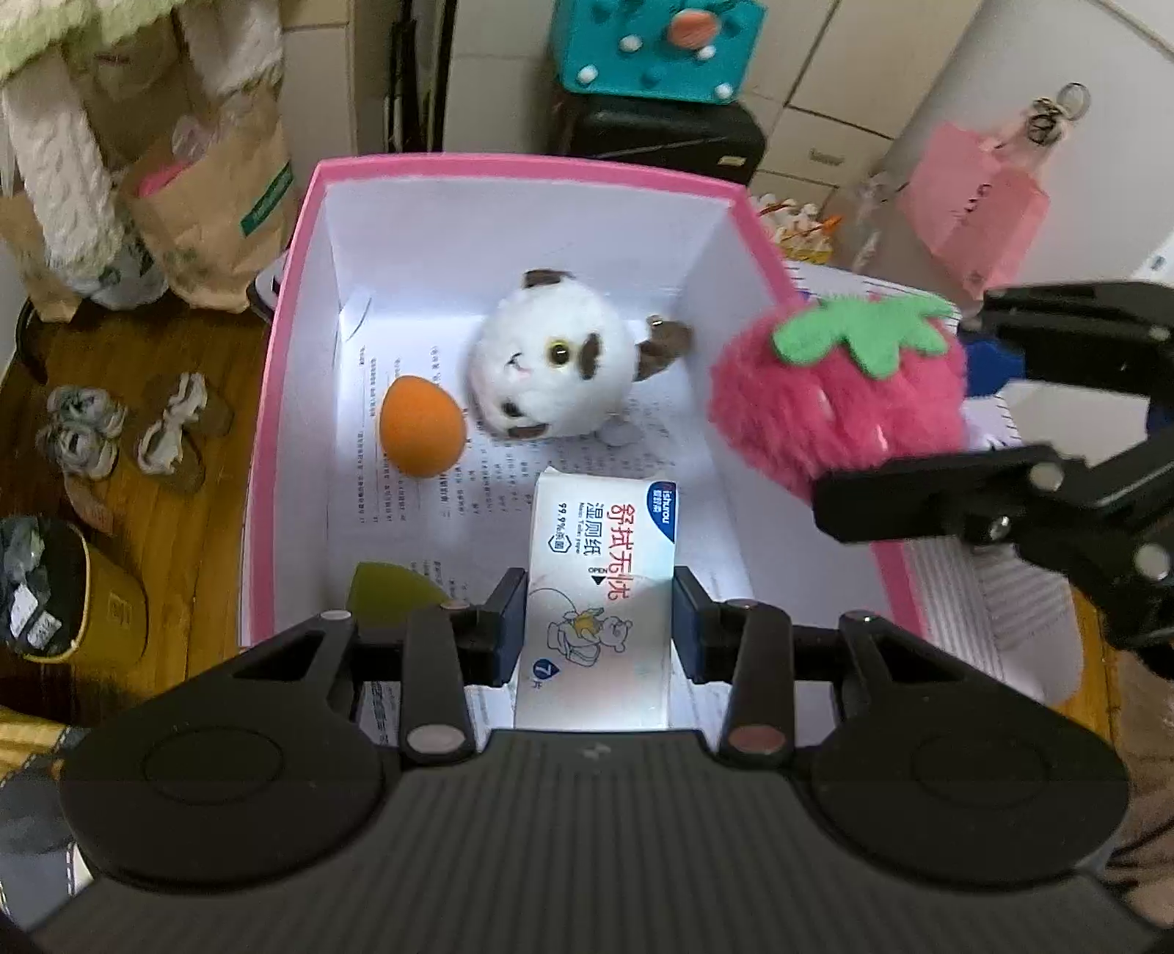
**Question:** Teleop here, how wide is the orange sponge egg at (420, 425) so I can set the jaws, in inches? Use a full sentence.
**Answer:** Measured across, the orange sponge egg at (420, 425) comes to 1.7 inches.

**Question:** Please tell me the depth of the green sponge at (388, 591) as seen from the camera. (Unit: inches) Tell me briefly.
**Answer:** The depth of the green sponge at (388, 591) is 7.7 inches.

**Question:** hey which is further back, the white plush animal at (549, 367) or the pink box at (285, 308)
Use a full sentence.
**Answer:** Between the pink box at (285, 308) and the white plush animal at (549, 367), the one that lies farther from the camera is the white plush animal.

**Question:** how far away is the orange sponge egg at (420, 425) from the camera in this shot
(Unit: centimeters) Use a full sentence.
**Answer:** The depth of the orange sponge egg at (420, 425) is 23.2 centimeters.

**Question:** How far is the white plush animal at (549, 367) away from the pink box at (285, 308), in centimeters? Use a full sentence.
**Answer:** The real-world distance between the white plush animal at (549, 367) and the pink box at (285, 308) is approximately 10.8 centimeters.

